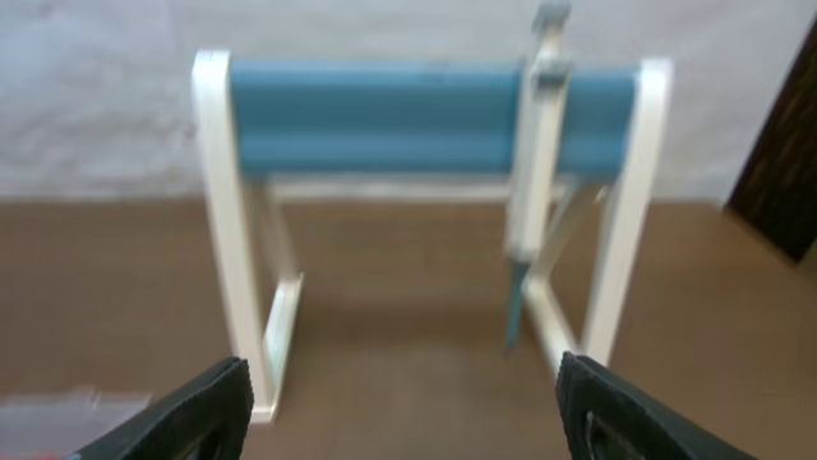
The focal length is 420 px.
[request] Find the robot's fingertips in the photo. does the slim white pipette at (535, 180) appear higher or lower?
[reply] higher
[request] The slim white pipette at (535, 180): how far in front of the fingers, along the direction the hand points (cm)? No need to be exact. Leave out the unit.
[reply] 18
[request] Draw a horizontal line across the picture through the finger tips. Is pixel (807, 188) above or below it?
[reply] above
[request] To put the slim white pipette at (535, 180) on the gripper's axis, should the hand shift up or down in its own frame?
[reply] down
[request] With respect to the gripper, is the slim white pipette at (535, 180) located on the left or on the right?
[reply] right
